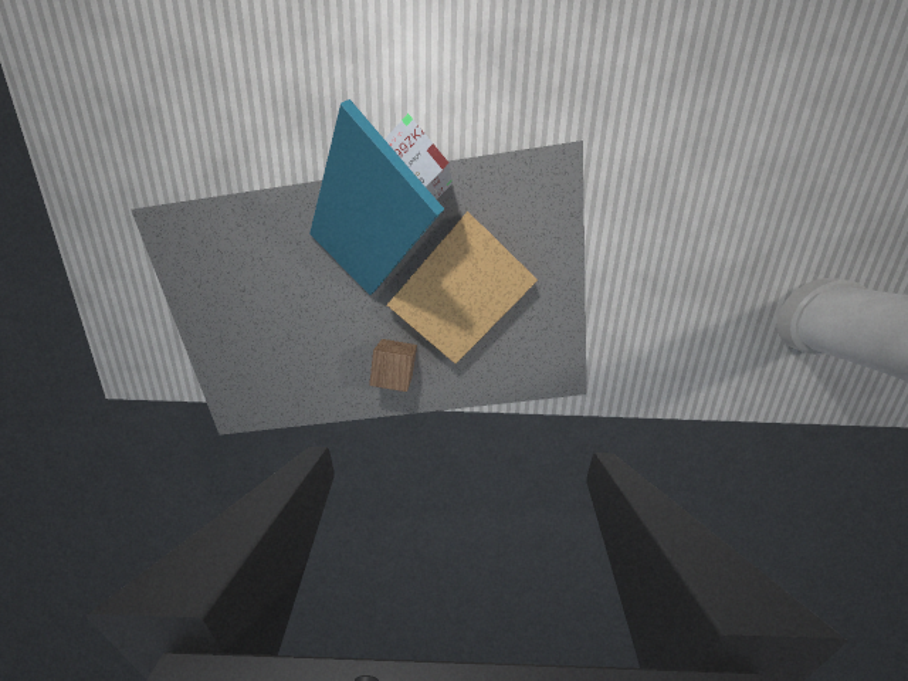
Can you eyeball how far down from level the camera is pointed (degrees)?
73
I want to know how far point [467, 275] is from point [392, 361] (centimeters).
13.0
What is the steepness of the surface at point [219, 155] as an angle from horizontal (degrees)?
0
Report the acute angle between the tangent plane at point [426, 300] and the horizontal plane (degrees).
0
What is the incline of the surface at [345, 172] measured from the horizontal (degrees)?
48
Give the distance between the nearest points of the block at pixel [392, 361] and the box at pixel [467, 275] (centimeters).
2.1
